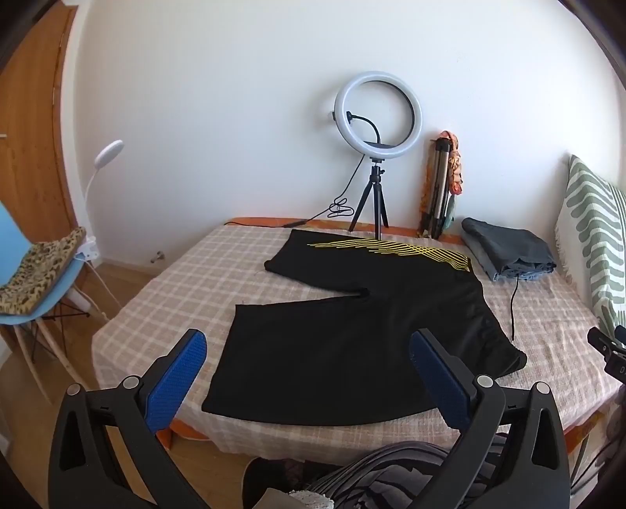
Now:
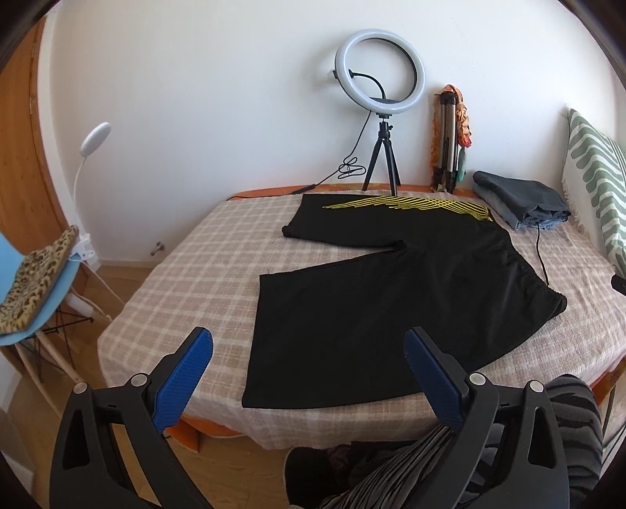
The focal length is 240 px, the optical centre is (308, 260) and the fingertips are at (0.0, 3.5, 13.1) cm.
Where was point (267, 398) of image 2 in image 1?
[224, 408]
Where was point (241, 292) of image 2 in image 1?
[219, 316]
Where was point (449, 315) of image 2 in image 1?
[396, 362]
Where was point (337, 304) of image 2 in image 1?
[295, 339]
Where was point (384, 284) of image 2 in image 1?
[342, 326]
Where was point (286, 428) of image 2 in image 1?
[236, 435]
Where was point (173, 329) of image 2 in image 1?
[158, 339]
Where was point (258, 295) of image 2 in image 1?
[232, 321]
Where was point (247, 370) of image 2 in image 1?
[211, 383]
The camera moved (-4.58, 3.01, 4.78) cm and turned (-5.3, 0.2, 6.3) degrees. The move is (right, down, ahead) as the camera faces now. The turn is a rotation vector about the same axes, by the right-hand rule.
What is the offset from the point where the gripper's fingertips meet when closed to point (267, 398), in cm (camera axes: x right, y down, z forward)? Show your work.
Match in image 1: (224, 408)
Lens distortion: too large to triangulate
Estimated depth ~ 20.6 cm
Right of the camera ~ -4.1 cm
Down from the camera ~ 13.6 cm
Offset = (right, down, depth) - fingertips = (-4.1, 13.6, 20.6) - (0.0, 3.5, 13.1) = (-4.1, 10.1, 7.5) cm
Between the fingers? no
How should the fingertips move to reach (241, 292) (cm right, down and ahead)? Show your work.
Match in image 1: (219, 316)
Lens distortion: too large to triangulate
Estimated depth ~ 35.0 cm
Right of the camera ~ -10.1 cm
Down from the camera ~ 4.7 cm
Offset = (right, down, depth) - fingertips = (-10.1, 4.7, 35.0) - (0.0, 3.5, 13.1) = (-10.1, 1.2, 21.9) cm
Between the fingers? no
